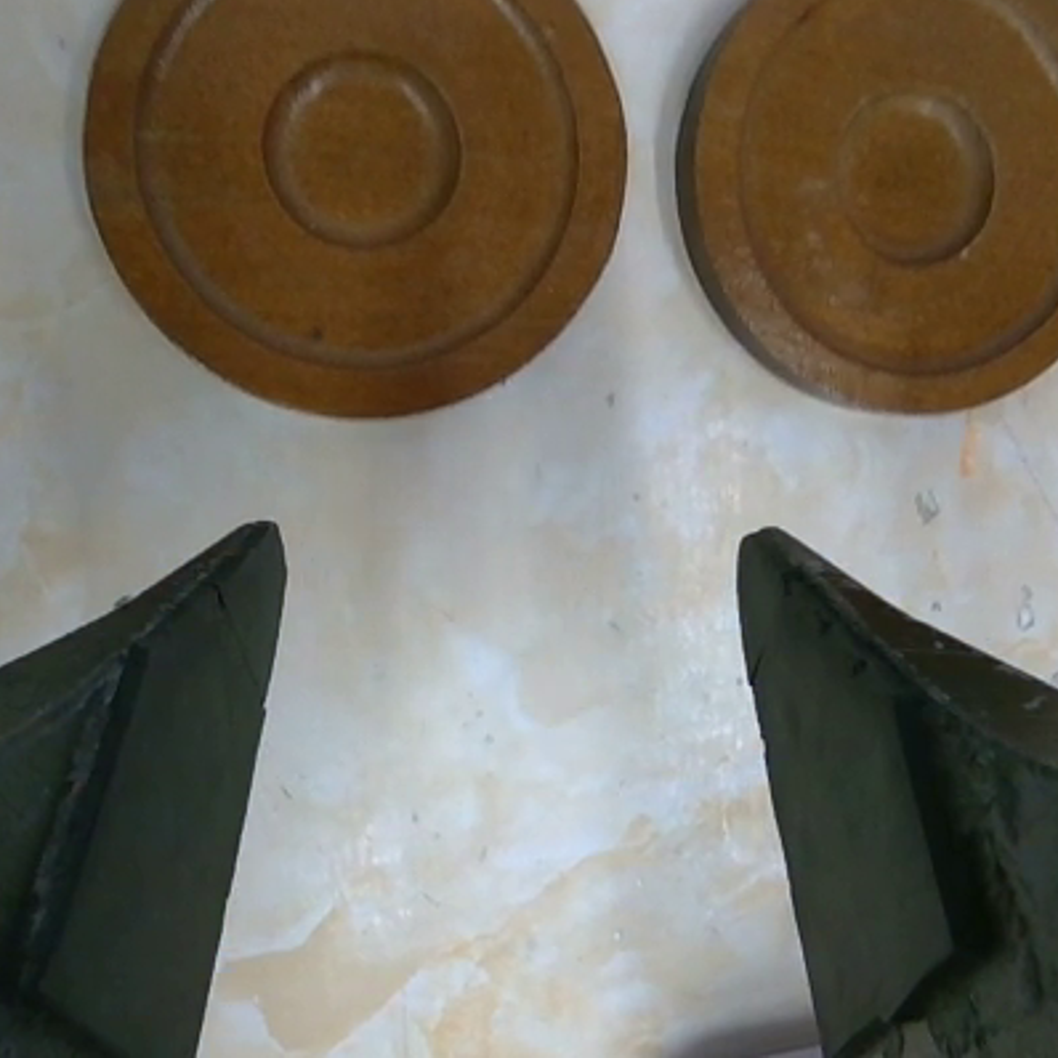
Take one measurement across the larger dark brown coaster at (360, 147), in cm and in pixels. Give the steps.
True size: about 10.8 cm
Edges: (86, 150), (623, 150)
Size in the image = 623 - 86 = 537 px
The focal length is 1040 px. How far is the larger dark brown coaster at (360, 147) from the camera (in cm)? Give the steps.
Depth = focal length * true size / size in the image = 1040 * 10.8 / 537 = 20.9 cm
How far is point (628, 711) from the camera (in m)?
0.237
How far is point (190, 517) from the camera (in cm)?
21.7
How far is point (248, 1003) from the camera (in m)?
0.224
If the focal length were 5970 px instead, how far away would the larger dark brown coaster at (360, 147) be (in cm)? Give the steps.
Depth = focal length * true size / size in the image = 5970 * 10.8 / 537 = 120.1 cm
